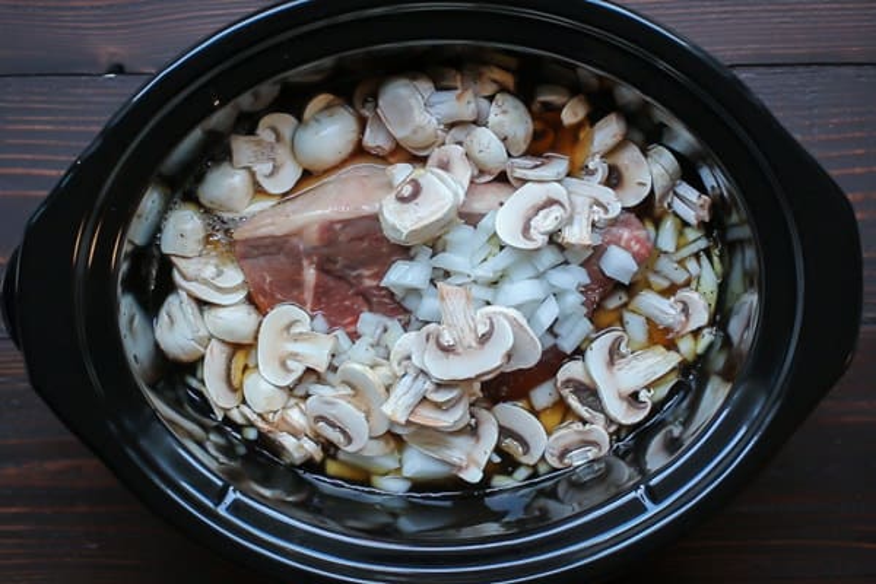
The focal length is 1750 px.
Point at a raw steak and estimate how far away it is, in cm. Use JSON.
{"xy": [323, 248], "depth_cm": 77.4}
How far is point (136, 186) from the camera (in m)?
0.708
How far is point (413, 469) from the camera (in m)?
0.768
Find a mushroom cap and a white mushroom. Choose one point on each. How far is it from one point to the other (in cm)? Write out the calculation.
Mushroom cap: pixel (625, 374), depth ≈ 76.7 cm
White mushroom: pixel (460, 444), depth ≈ 76.1 cm
Difference across the image ≈ 7.9 cm
Depth difference = 76.7 − 76.1 = 0.6 cm
Distance = √(difference across the image² + depth difference²) = √(7.9² + 0.6²) = 7.9 cm
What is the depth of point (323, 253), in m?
0.775
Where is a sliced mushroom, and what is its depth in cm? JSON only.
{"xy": [465, 339], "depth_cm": 73.9}
